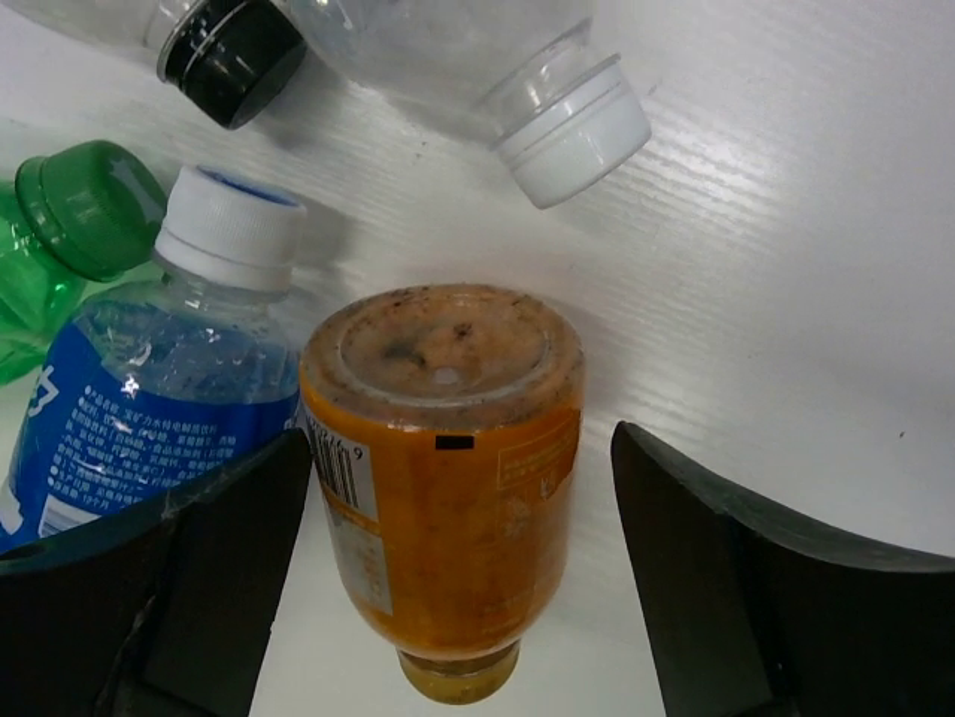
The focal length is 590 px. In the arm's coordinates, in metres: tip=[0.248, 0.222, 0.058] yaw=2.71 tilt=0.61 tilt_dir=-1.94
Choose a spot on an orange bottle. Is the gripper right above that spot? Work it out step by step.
Orange bottle: at (445, 450)
Spot straight below the gripper: (459, 439)
Error right in the picture ~ 0.002 m
Error up in the picture ~ 0.015 m
Picture right, in the arm's axes = (cos(yaw), sin(yaw)) = (cos(2.71), sin(2.71)) = (-0.908, 0.418)
Picture up, in the arm's axes = (-sin(yaw), cos(yaw)) = (-0.418, -0.908)
Move = error right * picture right + error up * picture up = 0.002 * (-0.908, 0.418) + 0.015 * (-0.418, -0.908) = (-0.008, -0.013) m
Target = tip + move = (0.248, 0.222) + (-0.008, -0.013) = (0.240, 0.209) m
Length of the move = sqrt((-0.008)**2 + (-0.013)**2) = 0.015 m
Lined up (within 0.02 m)? 0.015 < 0.02, so yes
